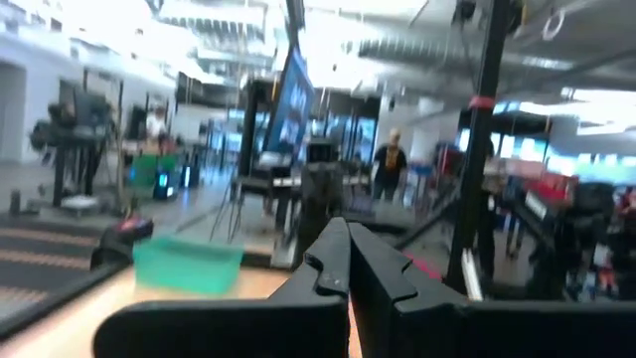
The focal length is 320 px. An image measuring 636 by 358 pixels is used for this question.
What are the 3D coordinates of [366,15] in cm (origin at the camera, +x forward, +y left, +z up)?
(393.4, -56.0, 205.5)

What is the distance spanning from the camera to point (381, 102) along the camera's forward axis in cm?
439.7

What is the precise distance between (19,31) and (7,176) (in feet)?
5.798

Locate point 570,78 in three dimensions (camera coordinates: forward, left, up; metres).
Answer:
(4.068, -3.199, 1.338)

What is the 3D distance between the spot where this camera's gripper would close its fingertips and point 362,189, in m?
0.502

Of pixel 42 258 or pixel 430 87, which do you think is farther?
pixel 430 87

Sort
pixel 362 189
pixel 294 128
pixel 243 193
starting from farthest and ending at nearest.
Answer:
pixel 294 128 → pixel 243 193 → pixel 362 189

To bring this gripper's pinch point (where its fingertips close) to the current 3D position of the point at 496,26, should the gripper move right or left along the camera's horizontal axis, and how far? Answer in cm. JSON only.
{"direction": "right", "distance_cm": 38.4}

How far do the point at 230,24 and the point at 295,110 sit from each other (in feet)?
11.567

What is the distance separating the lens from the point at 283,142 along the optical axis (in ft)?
4.731

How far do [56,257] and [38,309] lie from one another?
2972 mm

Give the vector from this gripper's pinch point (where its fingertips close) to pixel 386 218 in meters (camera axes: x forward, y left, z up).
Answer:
(1.231, -0.262, -0.129)

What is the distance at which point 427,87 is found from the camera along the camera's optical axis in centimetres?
437.7

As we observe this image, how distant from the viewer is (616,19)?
135.57 inches

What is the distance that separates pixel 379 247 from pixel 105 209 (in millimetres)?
4971

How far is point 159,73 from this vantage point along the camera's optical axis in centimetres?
457.8

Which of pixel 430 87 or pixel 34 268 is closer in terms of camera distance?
pixel 34 268

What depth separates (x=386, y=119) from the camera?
4.439 meters

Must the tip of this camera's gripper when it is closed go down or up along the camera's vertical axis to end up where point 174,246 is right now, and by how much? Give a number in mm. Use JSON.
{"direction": "down", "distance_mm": 123}

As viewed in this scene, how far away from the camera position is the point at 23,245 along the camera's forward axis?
284.3 centimetres

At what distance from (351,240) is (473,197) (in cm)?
75.0

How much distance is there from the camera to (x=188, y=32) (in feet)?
15.011

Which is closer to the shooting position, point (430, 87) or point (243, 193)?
point (243, 193)

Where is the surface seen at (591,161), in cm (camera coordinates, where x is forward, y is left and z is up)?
(401.4, -341.9, 26.7)

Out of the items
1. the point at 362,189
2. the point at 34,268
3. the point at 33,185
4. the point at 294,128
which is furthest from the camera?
the point at 33,185

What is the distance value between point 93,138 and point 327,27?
10.349ft

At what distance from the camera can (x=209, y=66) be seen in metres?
4.744
